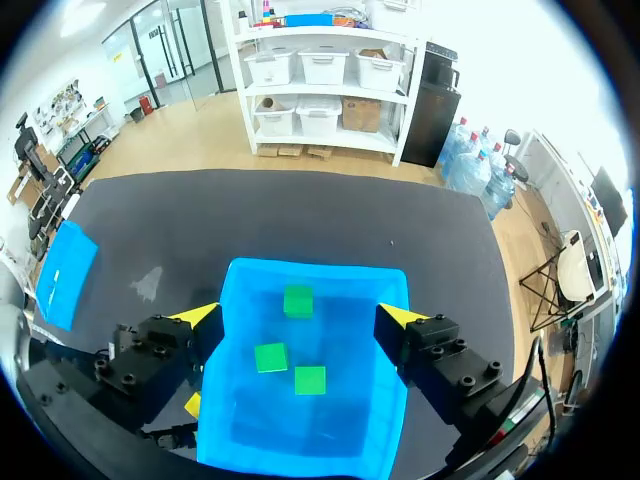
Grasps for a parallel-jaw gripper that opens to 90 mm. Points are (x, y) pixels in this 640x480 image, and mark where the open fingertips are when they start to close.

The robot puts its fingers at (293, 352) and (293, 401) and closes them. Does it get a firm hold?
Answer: No

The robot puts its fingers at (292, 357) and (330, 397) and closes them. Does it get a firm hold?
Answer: No

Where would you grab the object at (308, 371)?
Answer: [[309, 402], [310, 353]]

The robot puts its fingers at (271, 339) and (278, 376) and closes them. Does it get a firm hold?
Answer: Yes

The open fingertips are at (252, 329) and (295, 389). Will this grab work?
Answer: No

